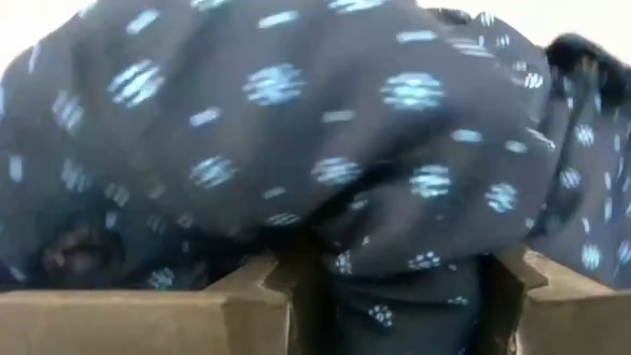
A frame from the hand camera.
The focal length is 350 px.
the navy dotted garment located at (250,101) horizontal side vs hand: left
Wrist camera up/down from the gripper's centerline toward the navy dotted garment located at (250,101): up
